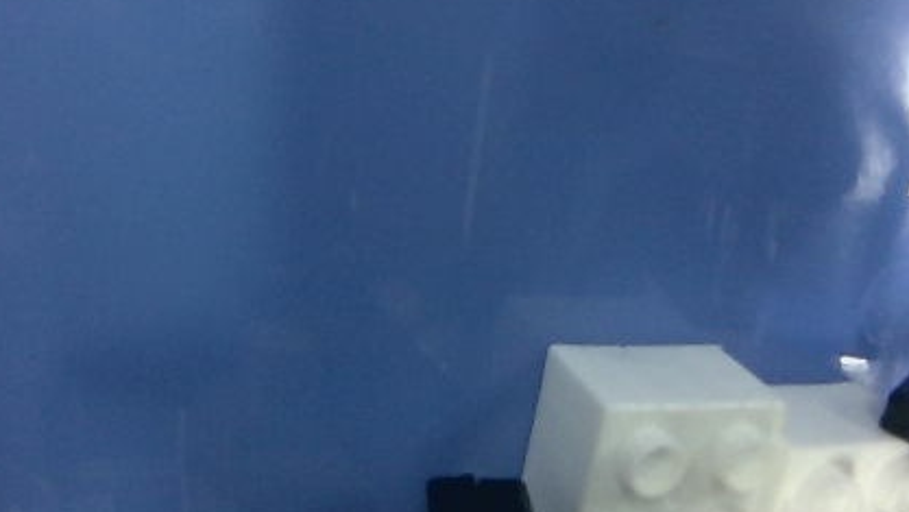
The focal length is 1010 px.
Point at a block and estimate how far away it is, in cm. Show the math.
Pixel: (655, 458)
Endpoints: (526, 467), (779, 467)
Size in the image = 779 - 526 = 253 px
Actual size: about 3.9 cm
Depth = focal length * actual size / size in the image = 1010 * 3.9 / 253 = 15.6 cm
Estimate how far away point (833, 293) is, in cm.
17.8
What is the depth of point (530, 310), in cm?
16.1
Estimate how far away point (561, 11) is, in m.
0.147
